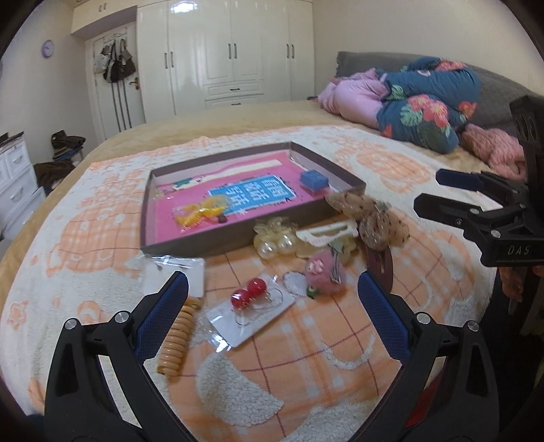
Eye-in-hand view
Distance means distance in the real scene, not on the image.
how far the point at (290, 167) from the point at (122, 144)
88.8 centimetres
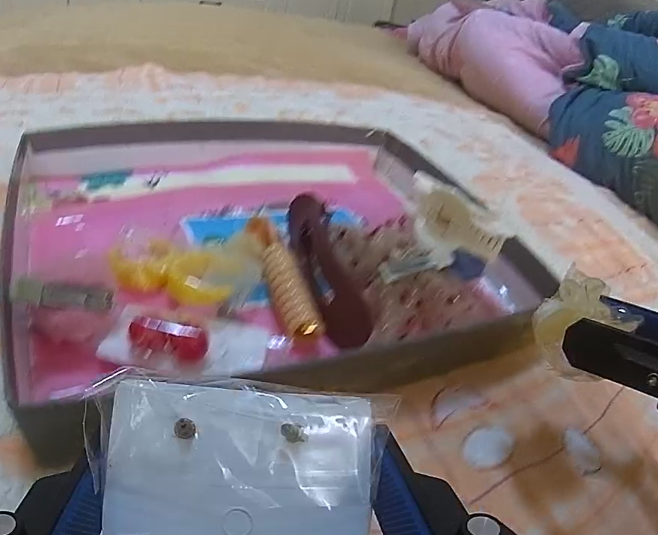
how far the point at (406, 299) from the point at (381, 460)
14.3 centimetres
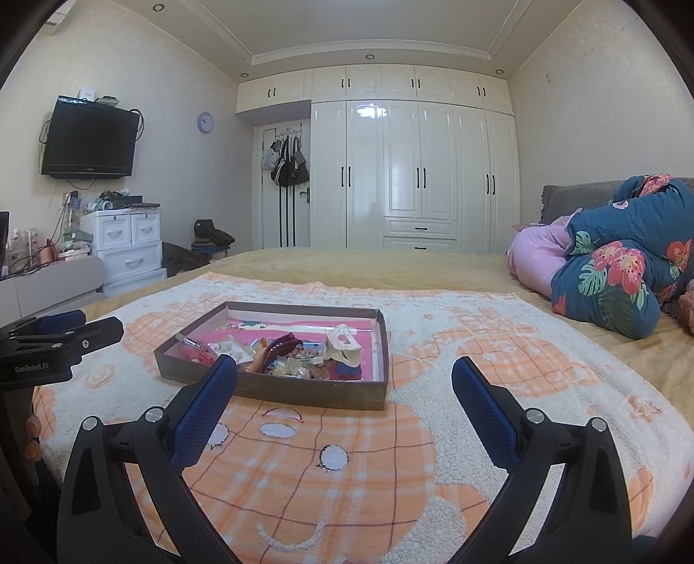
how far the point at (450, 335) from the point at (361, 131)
274.6 centimetres
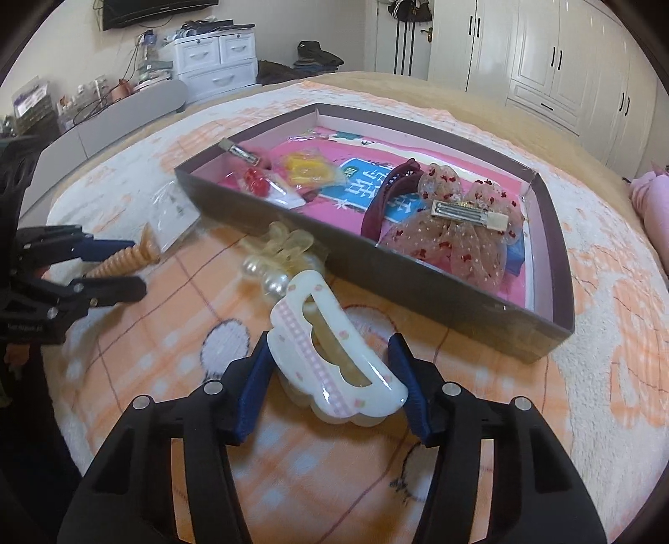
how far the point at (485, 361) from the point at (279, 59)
246.8 centimetres
